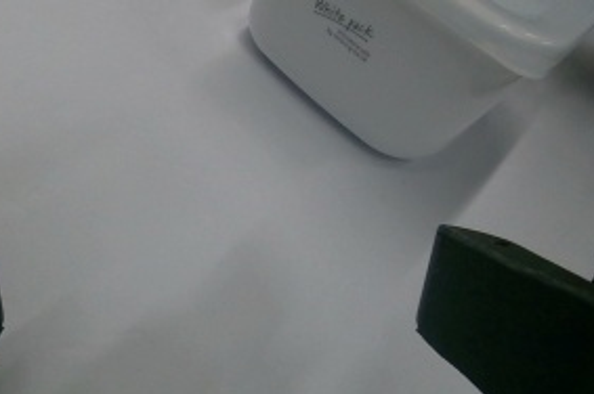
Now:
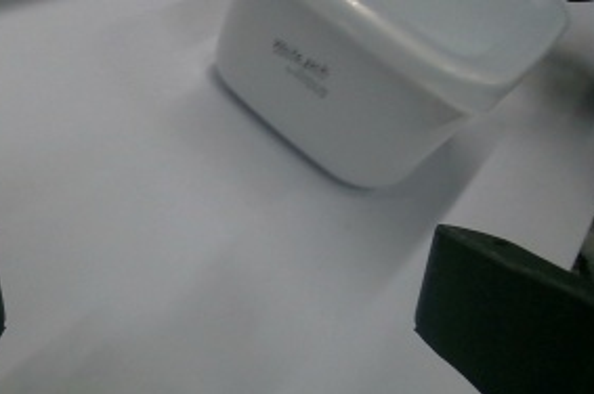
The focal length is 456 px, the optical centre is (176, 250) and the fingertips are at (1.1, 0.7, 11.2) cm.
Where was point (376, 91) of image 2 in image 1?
[424, 53]
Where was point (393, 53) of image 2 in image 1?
[448, 10]
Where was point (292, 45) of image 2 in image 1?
[335, 4]
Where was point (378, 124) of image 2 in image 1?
[423, 90]
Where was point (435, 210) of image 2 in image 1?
[468, 187]
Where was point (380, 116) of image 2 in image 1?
[426, 80]
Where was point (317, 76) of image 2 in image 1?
[361, 38]
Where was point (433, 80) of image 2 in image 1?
[488, 41]
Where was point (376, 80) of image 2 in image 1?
[425, 42]
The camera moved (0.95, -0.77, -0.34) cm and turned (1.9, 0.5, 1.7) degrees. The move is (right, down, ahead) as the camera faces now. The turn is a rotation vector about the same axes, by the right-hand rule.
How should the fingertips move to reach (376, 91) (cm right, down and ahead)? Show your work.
In image 1: (424, 53)
Lens distortion: small
Corrected for the turn = (424, 53) rotated by (-1.9, -0.5, -1.7) degrees = (410, 65)
Disparity in x = 410 - 376 = 34 px
Pixels from centre = 410 - 176 = 234 px
Depth = (focal length · move right - pixels from centre · move ahead) / disparity = (456 · 0.95 - 234 · (-0.34)) / 34 = (433.2 - (-79.56)) / 34 = 512.76 / 34 = 15.1 cm
Right of the camera = (x - centre x) · depth / focal length = (376 - 176) · 15.1 / 456 = 6.6 cm
Down from the camera = (y - centre y) · depth / focal length = (91 - 250) · 15.1 / 456 = -5.3 cm
Offset = (right, down, depth) - fingertips = (6.6, -5.3, 15.1) - (1.1, 0.7, 11.2) = (5.5, -6.0, 3.9) cm
Is that point where the fingertips would close? no
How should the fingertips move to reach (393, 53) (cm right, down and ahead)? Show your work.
In image 1: (448, 10)
Lens distortion: small
Corrected for the turn = (448, 10) rotated by (-1.9, -0.5, -1.7) degrees = (431, 22)
Disparity in x = 431 - 393 = 38 px
Pixels from centre = 431 - 176 = 255 px
Depth = (focal length · move right - pixels from centre · move ahead) / disparity = (456 · 0.95 - 255 · (-0.34)) / 38 = (433.2 - (-86.7)) / 38 = 519.9 / 38 = 13.7 cm
Right of the camera = (x - centre x) · depth / focal length = (393 - 176) · 13.7 / 456 = 6.5 cm
Down from the camera = (y - centre y) · depth / focal length = (53 - 250) · 13.7 / 456 = -5.9 cm
Offset = (right, down, depth) - fingertips = (6.5, -5.9, 13.7) - (1.1, 0.7, 11.2) = (5.4, -6.6, 2.5) cm
Is that point where the fingertips would close? no
